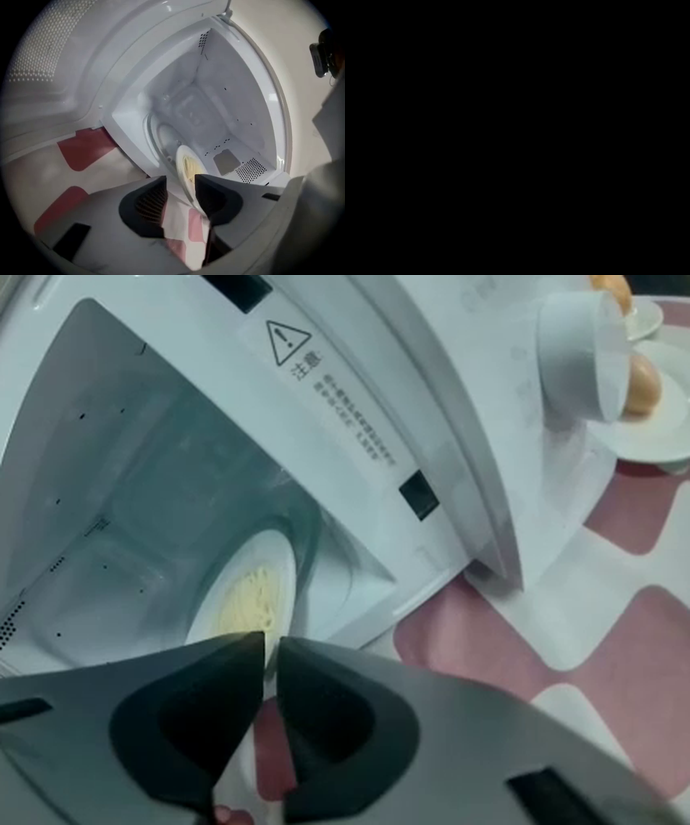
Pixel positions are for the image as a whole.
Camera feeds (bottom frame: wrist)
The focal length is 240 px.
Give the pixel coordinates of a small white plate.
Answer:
(687, 421)

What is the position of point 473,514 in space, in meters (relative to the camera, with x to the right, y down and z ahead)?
(0.051, -0.013, 0.096)

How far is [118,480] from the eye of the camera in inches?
8.65

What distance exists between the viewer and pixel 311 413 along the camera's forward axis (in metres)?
0.068

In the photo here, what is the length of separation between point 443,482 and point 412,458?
1.5cm

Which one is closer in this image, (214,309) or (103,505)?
(214,309)

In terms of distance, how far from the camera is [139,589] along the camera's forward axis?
0.901ft

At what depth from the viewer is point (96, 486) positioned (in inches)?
7.21

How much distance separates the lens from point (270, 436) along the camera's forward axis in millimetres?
67

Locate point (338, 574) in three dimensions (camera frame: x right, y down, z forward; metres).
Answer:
(-0.004, 0.015, 0.158)

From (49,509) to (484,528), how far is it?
1.064ft

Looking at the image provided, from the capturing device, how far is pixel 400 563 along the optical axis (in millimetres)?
120

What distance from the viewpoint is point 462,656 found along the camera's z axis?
130 millimetres

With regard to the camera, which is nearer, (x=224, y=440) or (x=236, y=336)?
(x=236, y=336)

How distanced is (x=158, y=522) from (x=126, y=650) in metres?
0.184

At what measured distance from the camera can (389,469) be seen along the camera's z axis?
90 mm

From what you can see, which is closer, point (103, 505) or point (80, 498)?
point (80, 498)

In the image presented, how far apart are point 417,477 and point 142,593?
0.374m
